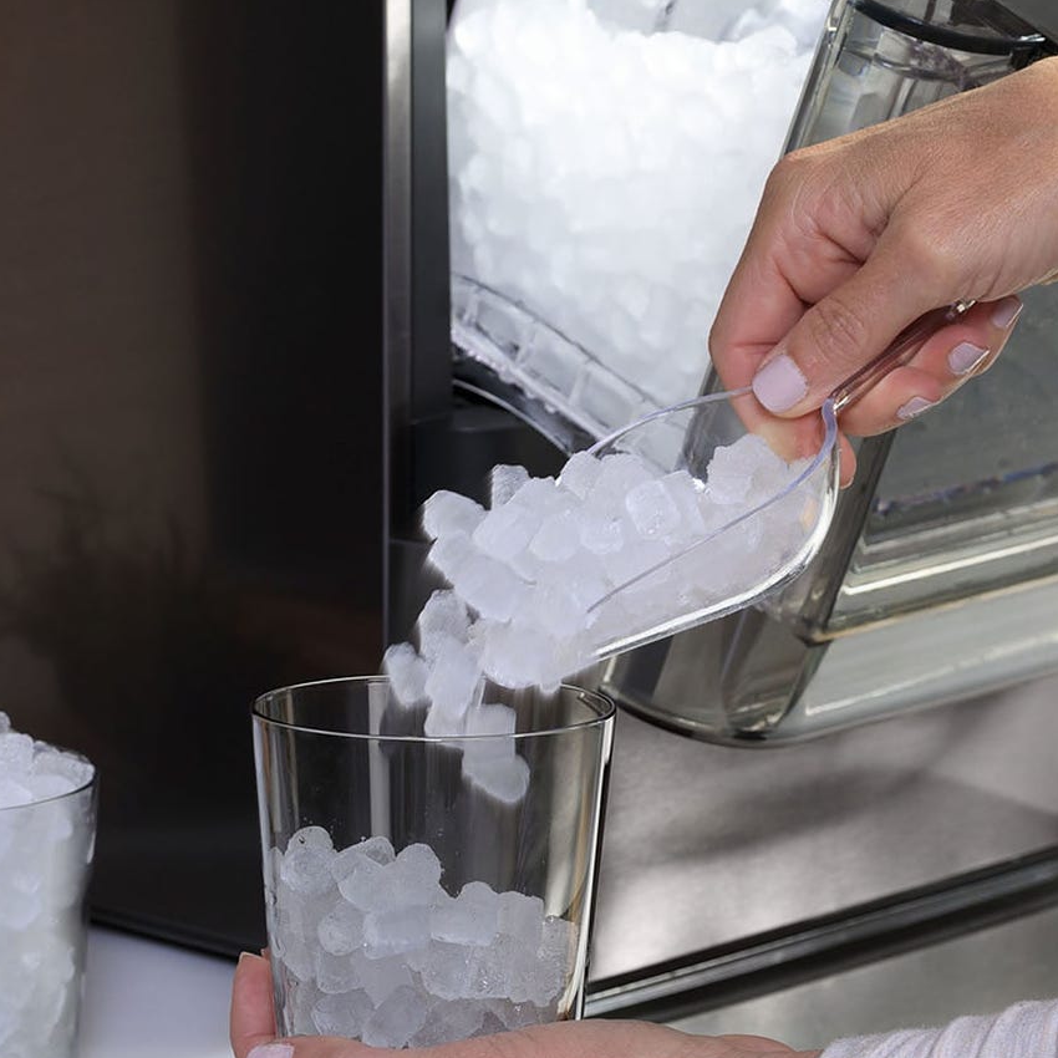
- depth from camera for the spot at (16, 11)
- around 102 centimetres
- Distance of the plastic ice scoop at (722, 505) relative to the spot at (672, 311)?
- around 11 centimetres
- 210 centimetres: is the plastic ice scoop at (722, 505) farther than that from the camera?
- nope
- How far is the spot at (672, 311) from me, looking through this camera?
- around 96 centimetres
